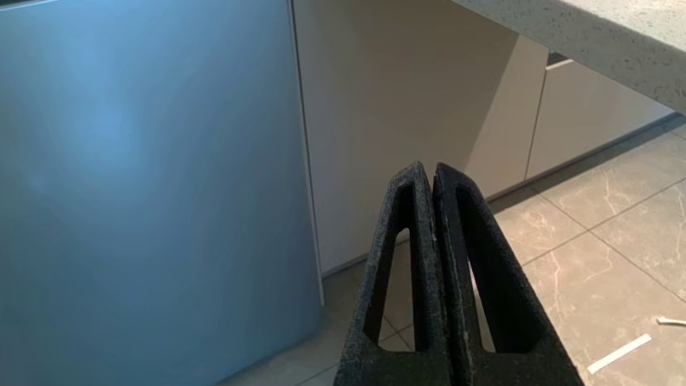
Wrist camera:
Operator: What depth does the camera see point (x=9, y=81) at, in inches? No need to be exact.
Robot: 25
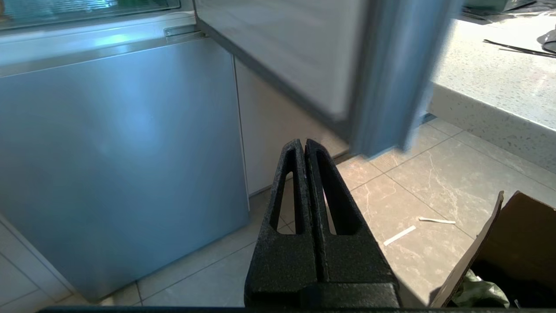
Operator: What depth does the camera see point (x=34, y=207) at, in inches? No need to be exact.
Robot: 27
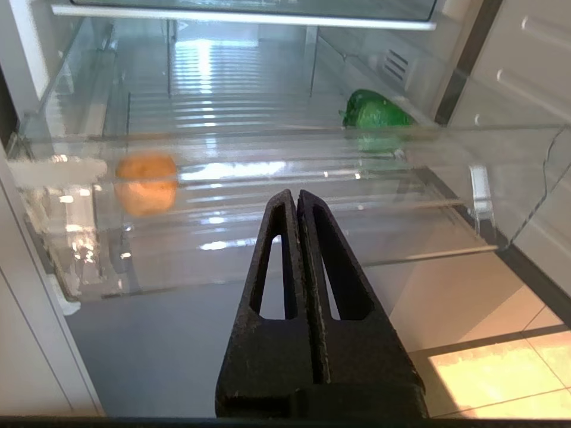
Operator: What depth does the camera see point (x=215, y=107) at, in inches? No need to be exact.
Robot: 23
